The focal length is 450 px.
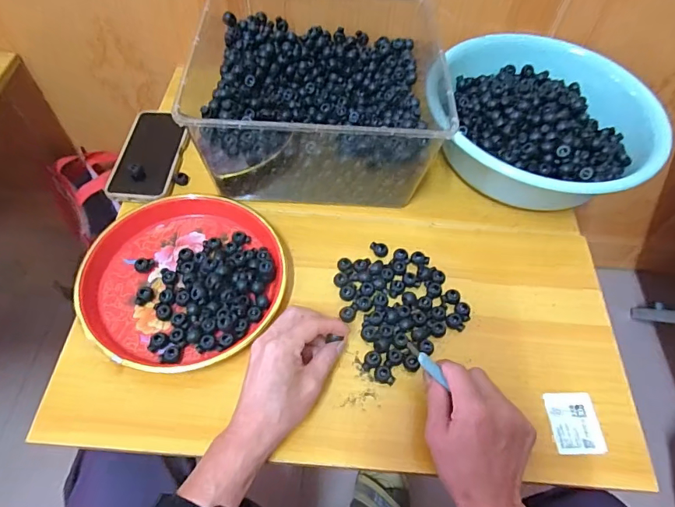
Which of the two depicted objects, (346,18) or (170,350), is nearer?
(170,350)

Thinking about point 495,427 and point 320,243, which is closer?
point 495,427

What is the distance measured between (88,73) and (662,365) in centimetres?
125.2

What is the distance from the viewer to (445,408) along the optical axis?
406mm

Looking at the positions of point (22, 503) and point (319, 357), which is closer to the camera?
point (319, 357)

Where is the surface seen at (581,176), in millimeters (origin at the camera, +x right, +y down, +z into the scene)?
(285, -89, 532)

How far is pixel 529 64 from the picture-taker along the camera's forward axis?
65.6cm

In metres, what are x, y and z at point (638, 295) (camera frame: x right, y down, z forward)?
(0.683, 0.097, 1.032)

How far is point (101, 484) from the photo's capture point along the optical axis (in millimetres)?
435

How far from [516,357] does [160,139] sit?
0.522 metres

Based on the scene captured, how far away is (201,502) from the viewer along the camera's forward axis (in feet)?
1.118

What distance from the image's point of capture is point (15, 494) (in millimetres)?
760

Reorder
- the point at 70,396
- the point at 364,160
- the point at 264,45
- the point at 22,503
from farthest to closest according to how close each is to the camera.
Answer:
the point at 22,503 → the point at 264,45 → the point at 364,160 → the point at 70,396

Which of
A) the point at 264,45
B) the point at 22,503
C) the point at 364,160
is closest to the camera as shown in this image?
the point at 364,160

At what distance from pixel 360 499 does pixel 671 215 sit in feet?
2.697

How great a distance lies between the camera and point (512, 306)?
1.708 feet

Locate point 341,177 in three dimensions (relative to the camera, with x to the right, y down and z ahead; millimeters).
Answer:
(4, -88, 528)

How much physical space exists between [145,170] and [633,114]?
25.00 inches

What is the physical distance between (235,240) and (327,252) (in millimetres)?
110

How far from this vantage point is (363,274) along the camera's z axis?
0.520 metres

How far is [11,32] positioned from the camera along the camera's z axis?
67.8 cm

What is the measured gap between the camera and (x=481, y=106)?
0.598 m

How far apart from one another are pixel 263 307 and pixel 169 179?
22.6 cm
